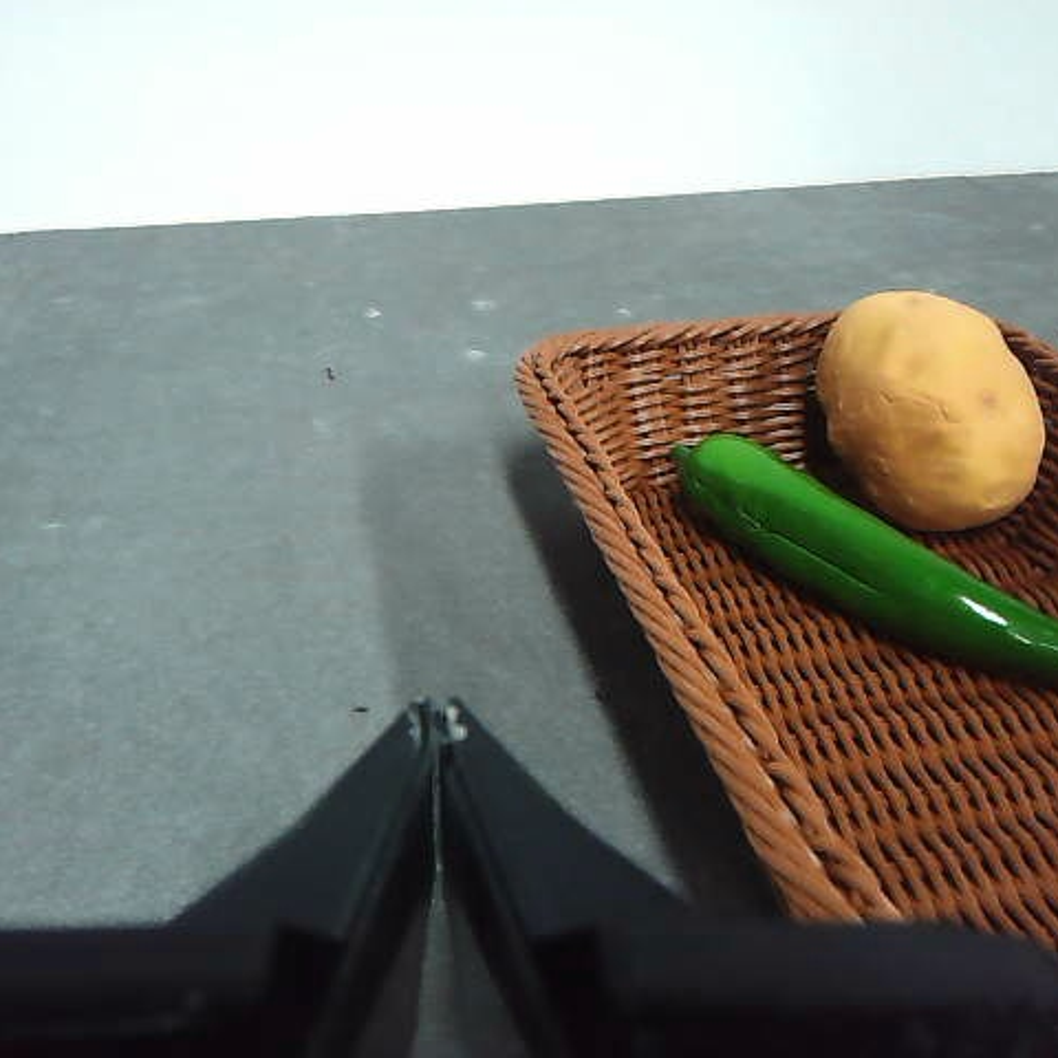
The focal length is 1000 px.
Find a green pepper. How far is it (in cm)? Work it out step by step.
Location: (827, 545)
Endpoints: (867, 622), (913, 541)
Apparent size = √((913 - 867)² + (622 - 541)²) = 93 px
True size ≈ 2.8 cm
Depth = focal length × true size / apparent size = 1000 × 2.8 / 93 = 30.1 cm
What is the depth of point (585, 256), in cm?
65.1
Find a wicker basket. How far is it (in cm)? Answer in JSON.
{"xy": [907, 783], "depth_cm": 26.1}
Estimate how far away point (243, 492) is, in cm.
41.2
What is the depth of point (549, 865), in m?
0.087
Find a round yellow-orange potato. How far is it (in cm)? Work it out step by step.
Location: (926, 395)
Endpoints: (872, 296), (986, 522)
Apparent size = √((986 - 872)² + (522 - 296)²) = 253 px
True size ≈ 9.0 cm
Depth = focal length × true size / apparent size = 1000 × 9.0 / 253 = 35.6 cm
